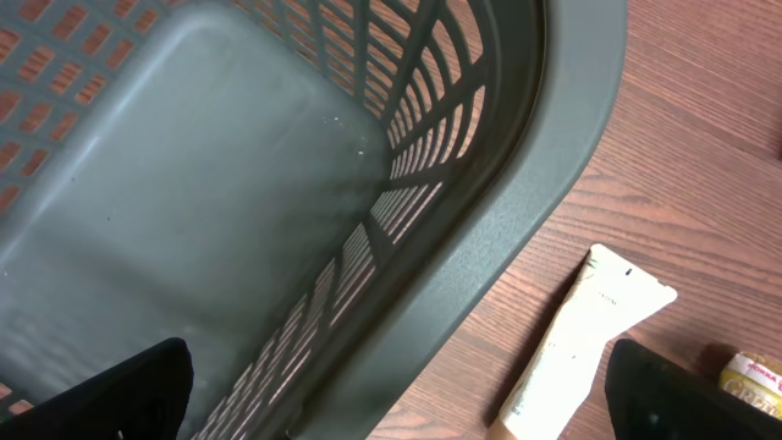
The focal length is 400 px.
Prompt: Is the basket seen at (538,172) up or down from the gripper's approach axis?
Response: Up

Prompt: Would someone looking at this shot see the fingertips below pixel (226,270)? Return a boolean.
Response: True

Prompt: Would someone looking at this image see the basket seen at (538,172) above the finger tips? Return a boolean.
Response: True

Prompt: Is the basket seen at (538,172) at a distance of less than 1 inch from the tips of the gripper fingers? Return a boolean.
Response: False

